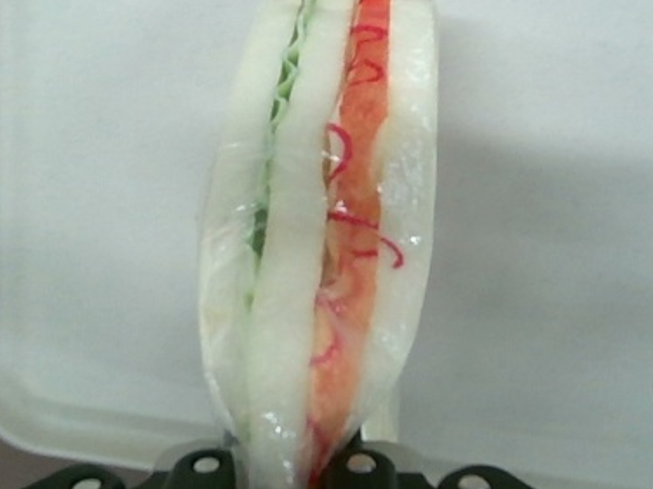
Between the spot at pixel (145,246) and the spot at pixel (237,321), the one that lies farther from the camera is the spot at pixel (145,246).
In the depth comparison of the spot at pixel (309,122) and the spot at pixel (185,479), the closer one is the spot at pixel (185,479).
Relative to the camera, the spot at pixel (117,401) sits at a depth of 0.30 m.
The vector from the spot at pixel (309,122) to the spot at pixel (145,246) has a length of 0.14 m.
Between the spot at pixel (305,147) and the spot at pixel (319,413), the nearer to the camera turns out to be the spot at pixel (319,413).
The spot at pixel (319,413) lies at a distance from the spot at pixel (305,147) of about 0.06 m.
